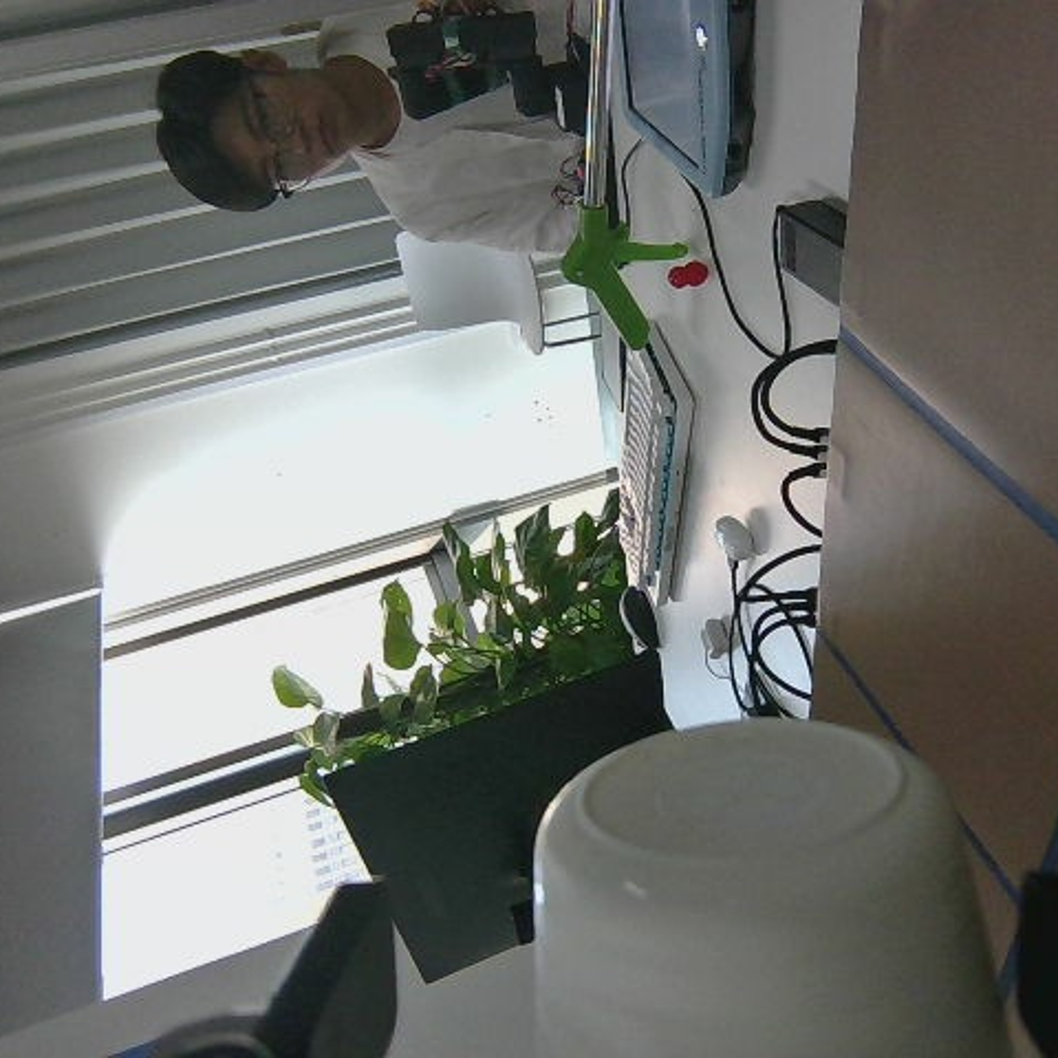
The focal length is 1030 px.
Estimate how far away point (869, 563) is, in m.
0.617
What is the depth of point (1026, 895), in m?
0.142
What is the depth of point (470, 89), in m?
1.103
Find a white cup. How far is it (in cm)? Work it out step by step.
Location: (754, 887)
Edges: (536, 889), (970, 889)
Size in the image = 970 - 536 = 434 px
True size ≈ 5.3 cm
Depth = focal length × true size / size in the image = 1030 × 5.3 / 434 = 12.6 cm
